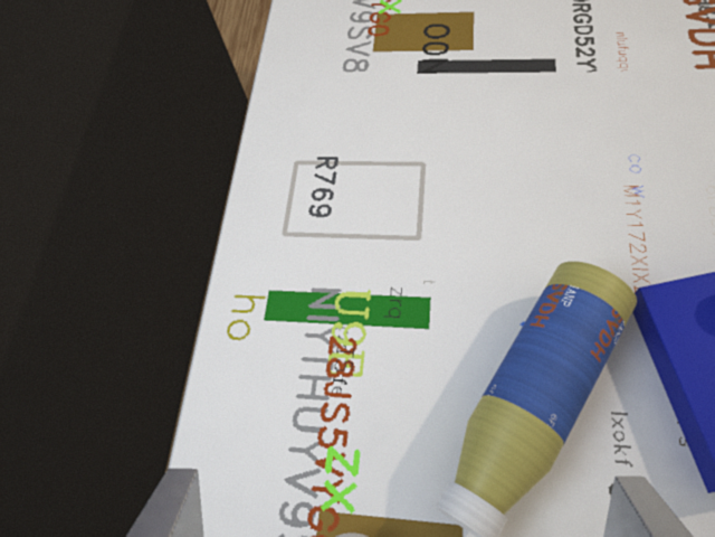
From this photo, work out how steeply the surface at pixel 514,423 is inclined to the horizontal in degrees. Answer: ~6°
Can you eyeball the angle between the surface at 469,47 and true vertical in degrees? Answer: ~90°
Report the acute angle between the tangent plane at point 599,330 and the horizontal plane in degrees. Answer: ~31°
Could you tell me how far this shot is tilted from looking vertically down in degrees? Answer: ~27°
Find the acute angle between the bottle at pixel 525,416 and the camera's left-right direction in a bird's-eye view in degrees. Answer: ~56°
